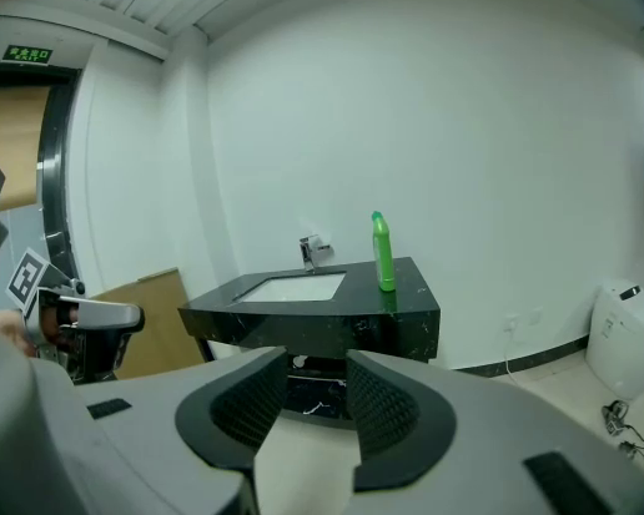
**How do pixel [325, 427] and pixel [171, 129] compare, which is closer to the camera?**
Pixel [325, 427] sits closer.

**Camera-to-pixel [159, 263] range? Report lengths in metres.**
The camera is 0.997 m from pixel [159, 263].

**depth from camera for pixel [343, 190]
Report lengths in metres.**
Estimated at 0.917 m.

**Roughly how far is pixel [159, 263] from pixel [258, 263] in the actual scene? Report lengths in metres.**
About 0.672 m, straight-line.

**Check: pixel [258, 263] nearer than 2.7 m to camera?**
yes

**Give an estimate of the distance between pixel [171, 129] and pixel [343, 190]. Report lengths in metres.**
My estimate is 1.212 m.

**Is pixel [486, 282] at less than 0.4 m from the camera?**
no

